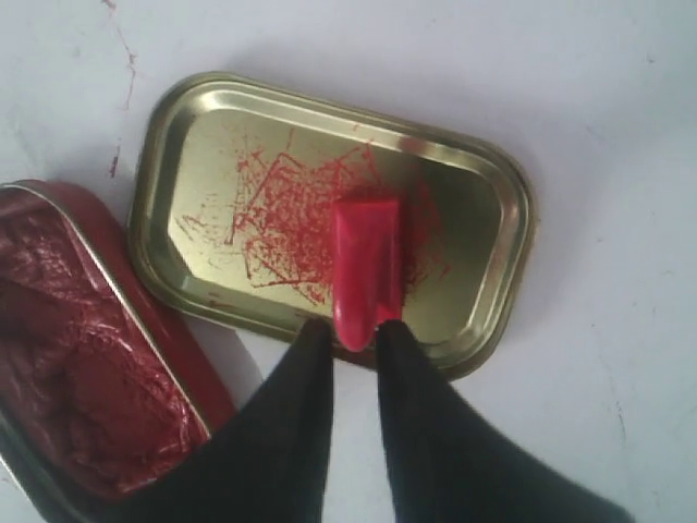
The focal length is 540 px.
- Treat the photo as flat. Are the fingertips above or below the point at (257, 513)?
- In the photo, the fingertips are above the point at (257, 513).
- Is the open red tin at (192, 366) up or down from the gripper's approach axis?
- In the tool frame, the vertical direction toward the open red tin at (192, 366) is down.
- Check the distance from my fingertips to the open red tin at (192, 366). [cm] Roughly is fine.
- The open red tin at (192, 366) lies roughly 10cm from the fingertips.
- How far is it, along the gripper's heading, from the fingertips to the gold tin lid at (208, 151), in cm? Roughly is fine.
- The remaining forward travel before the fingers are even with the gold tin lid at (208, 151) is 9cm.
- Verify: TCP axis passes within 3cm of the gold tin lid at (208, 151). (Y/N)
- N
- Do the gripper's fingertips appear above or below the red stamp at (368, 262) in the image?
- The gripper's fingertips appear below the red stamp at (368, 262) in the image.
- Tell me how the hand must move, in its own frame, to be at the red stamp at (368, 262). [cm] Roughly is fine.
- The hand-frame displacement from the fingertips to the red stamp at (368, 262) is 1cm right, 1cm up and 4cm forward.
